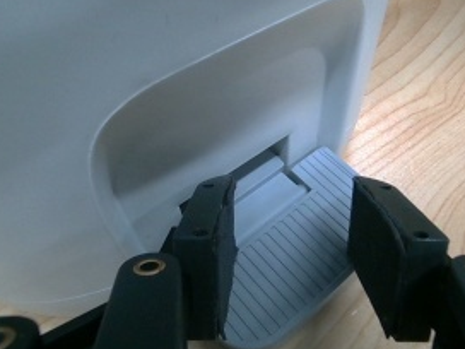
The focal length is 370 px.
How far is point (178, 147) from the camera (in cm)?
8.6
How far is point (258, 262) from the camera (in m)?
0.10
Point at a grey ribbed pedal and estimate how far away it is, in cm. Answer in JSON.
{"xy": [293, 267], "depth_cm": 9.7}
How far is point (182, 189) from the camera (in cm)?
8.6
